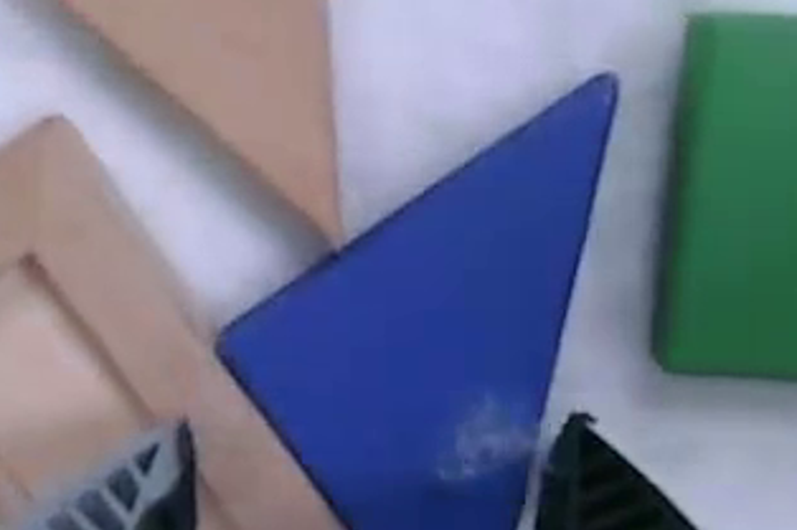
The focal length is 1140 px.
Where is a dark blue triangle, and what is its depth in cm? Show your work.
Position in the image: (399, 363)
Endpoints: (252, 310), (549, 379)
Size in the image = √((549 - 252)² + (379 - 310)²) = 305 px
True size ≈ 3.5 cm
Depth = focal length × true size / size in the image = 1140 × 3.5 / 305 = 13.1 cm
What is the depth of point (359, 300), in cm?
13.4
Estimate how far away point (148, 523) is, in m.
0.112
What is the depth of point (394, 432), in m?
0.136
